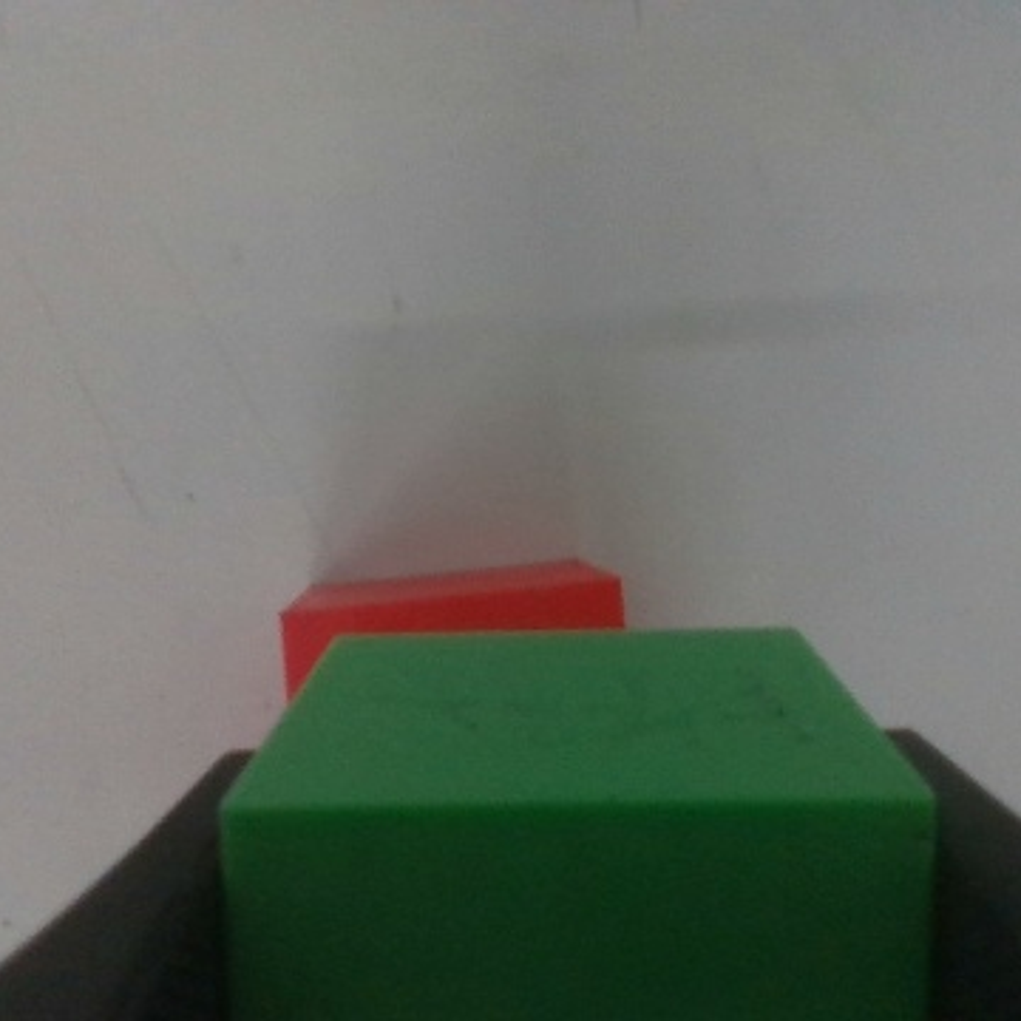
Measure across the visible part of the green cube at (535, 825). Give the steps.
Real span ≈ 5.4 cm
Opposite edges: (222, 825), (934, 825)
Span in pixels = 934 − 222 = 712 px
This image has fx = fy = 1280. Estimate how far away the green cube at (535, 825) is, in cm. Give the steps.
Depth = focal length × real span ÷ span in pixels = 1280 × 5.4 ÷ 712 = 9.7 cm
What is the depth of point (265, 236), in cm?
23.4
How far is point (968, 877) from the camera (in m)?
0.090
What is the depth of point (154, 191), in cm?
23.1
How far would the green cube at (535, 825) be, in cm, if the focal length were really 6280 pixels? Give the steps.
Depth = focal length × real span ÷ span in pixels = 6280 × 5.4 ÷ 712 = 47.6 cm
